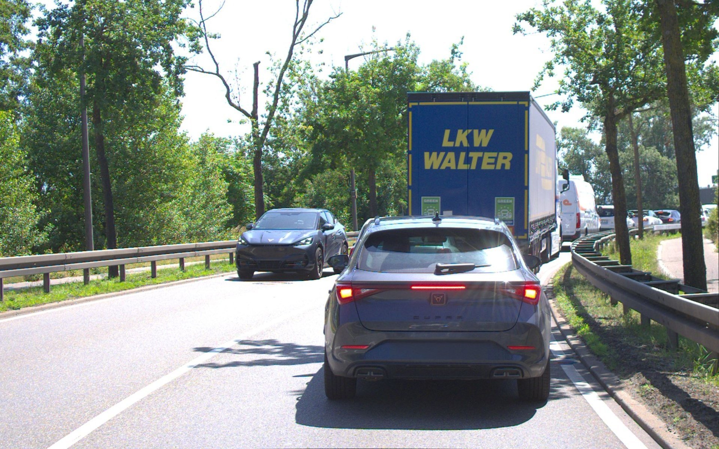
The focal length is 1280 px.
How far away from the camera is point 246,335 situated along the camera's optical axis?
15468 mm

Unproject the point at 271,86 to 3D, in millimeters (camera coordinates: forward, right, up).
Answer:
(38898, -2599, 4018)

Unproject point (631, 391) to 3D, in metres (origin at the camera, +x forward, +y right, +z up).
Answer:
(10.15, 2.17, -1.35)

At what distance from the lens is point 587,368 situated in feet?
39.4

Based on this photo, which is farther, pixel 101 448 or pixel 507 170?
pixel 507 170

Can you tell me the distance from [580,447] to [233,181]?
41.9 metres

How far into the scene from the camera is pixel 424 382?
29.5 ft

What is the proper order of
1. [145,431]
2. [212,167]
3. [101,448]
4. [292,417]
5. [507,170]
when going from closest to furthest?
[101,448] < [145,431] < [292,417] < [507,170] < [212,167]

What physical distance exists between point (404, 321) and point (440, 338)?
0.28 m

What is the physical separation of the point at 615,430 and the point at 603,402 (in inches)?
49.9

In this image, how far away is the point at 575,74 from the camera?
25986 millimetres

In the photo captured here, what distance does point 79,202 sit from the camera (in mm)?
40348

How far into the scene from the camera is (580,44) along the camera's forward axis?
24.7 meters

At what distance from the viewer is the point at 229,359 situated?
508 inches

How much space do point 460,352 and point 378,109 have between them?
4017 centimetres

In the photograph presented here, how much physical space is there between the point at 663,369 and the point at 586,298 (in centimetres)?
843

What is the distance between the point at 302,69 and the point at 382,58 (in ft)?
38.2

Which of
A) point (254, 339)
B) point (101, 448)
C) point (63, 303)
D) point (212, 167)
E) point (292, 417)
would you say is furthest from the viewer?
point (212, 167)

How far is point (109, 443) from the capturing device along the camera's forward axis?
8.28 meters

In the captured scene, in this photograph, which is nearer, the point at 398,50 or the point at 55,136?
the point at 55,136

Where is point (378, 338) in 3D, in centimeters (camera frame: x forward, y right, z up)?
(899, 15, -83)

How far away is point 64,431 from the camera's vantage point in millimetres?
8686

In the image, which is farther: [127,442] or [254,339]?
[254,339]
